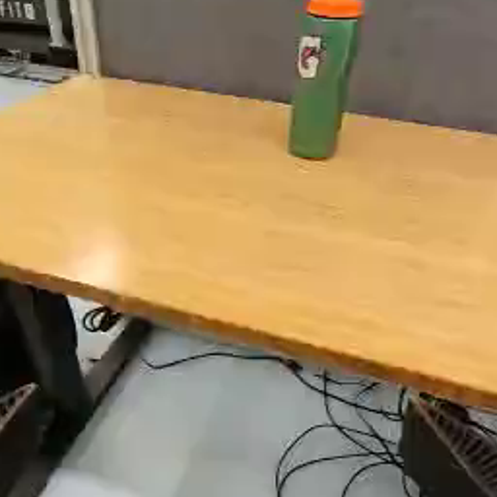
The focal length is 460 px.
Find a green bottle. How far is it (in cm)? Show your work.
Position in the image: (323, 111)
Edge pixels: (297, 64), (351, 74)
Apparent size = √((351 - 297)² + (74 - 64)²) = 55 px
Actual size ≈ 7.2 cm
Distance = focal length × actual size / apparent size = 460 × 7.2 / 55 = 60.2 cm
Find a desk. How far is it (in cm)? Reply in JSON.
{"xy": [165, 224], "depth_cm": 54.5}
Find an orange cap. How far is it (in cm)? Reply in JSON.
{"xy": [334, 2], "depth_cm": 56.4}
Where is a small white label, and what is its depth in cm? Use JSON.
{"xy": [311, 55], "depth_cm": 60.1}
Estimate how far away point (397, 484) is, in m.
1.017
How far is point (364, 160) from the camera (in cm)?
69.7
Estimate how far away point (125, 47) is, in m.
0.928
